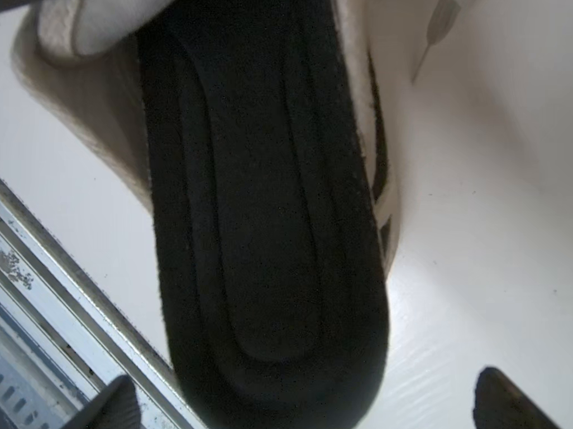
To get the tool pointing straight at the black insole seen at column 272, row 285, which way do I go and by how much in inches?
left by 0.2 inches, then up by 0.9 inches
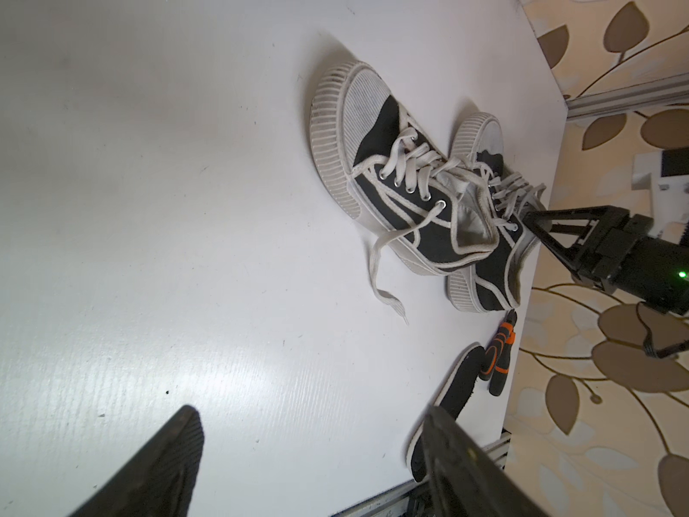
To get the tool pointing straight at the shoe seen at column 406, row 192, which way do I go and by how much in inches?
right by 3.3 inches, then up by 0.8 inches
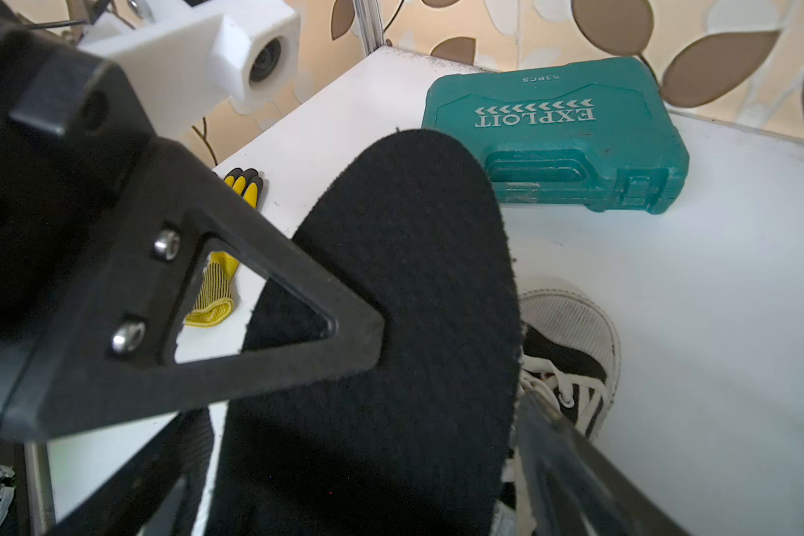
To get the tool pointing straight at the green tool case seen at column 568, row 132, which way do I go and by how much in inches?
right by 8.6 inches, then up by 0.3 inches
